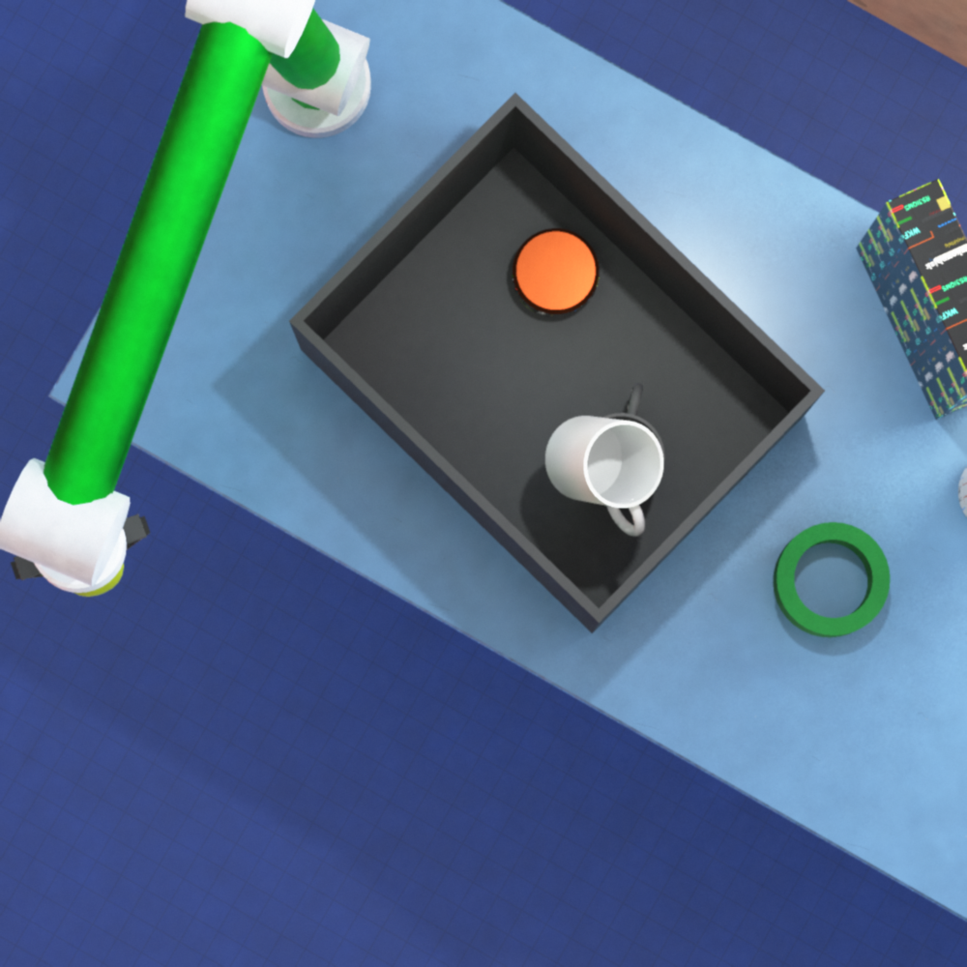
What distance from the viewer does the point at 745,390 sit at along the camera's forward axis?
360.7 centimetres

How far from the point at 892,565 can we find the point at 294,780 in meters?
0.93

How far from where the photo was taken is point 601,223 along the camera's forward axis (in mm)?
3575

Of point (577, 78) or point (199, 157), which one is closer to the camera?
point (199, 157)

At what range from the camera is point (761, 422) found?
3604mm

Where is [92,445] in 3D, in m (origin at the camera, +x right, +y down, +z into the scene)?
(-0.325, -0.032, 3.045)

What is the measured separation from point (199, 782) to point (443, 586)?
0.75 meters

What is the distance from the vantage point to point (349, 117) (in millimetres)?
3600

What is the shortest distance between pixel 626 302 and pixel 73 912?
3.593 ft

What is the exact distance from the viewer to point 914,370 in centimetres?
360.3

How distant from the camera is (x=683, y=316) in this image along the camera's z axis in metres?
3.61

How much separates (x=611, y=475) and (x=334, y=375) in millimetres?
284

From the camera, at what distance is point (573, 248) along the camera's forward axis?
11.758 feet

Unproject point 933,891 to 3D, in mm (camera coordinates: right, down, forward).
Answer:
(438, 396, 3567)

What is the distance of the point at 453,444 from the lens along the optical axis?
3.60m

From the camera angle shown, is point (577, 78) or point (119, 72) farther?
point (119, 72)

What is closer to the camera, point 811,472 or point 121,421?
point 121,421
